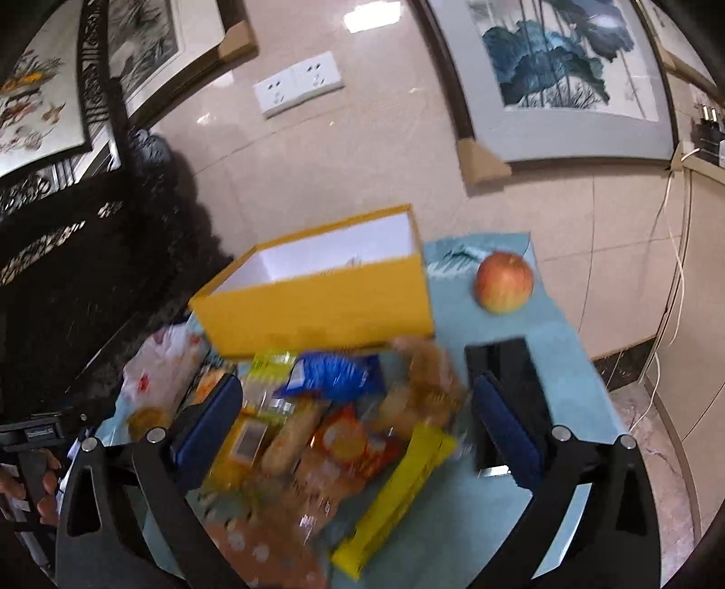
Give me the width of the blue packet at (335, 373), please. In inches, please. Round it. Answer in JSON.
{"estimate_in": 2}
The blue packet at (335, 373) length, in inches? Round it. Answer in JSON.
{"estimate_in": 4}
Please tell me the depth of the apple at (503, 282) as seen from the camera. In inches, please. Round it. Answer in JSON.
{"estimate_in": 12}
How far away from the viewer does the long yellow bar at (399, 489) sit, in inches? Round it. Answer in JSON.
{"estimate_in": 6}
